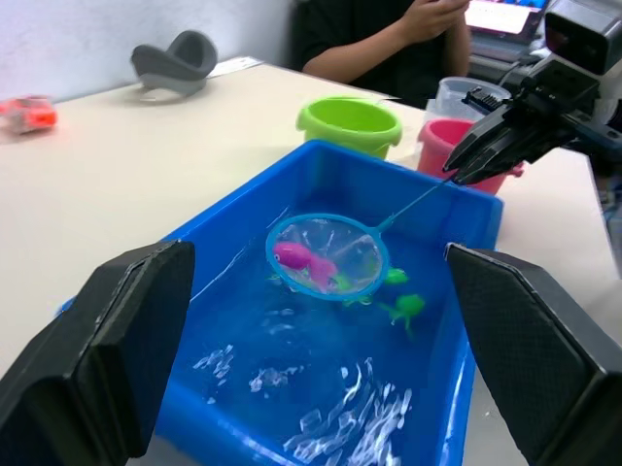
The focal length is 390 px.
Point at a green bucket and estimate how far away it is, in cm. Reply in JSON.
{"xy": [363, 135], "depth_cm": 40.4}
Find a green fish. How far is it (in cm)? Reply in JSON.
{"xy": [409, 306], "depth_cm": 29.5}
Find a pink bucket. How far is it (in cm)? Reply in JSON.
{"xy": [439, 149], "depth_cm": 42.6}
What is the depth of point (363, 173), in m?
0.390
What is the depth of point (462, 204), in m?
0.336
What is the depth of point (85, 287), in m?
0.067
